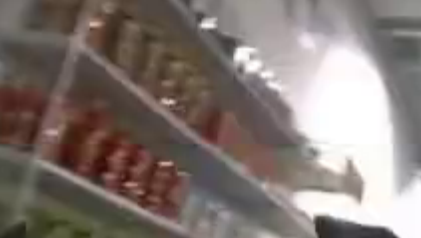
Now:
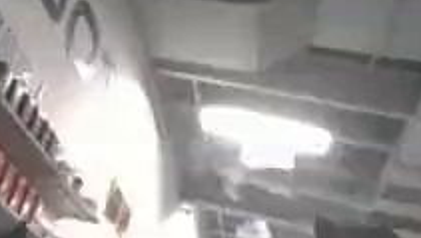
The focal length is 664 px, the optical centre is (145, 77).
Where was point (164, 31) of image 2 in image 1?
out of view
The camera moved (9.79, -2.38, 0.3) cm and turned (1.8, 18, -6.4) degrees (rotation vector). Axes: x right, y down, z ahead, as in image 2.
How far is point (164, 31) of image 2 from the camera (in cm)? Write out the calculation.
In image 1: out of view, so can't triangulate
Depth by eye ≈ 548.2 cm
